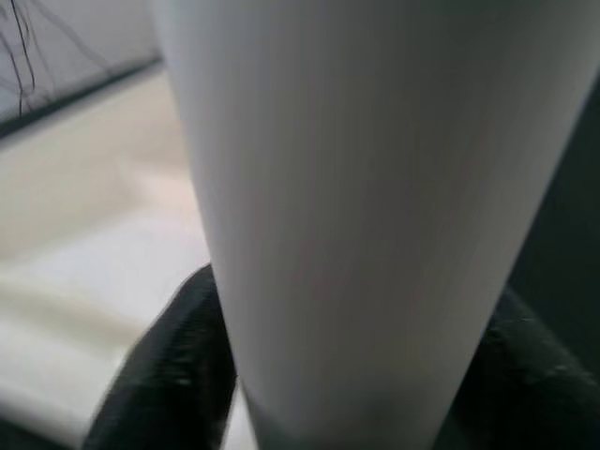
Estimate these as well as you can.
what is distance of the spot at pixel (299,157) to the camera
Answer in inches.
about 1.9 in
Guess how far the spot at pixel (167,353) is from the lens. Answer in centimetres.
about 6.2 cm
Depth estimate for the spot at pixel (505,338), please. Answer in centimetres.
about 6.1 cm
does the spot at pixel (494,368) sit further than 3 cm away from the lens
yes
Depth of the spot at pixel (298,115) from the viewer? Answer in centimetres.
about 4.6 cm
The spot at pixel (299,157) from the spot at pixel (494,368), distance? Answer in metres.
about 0.046 m
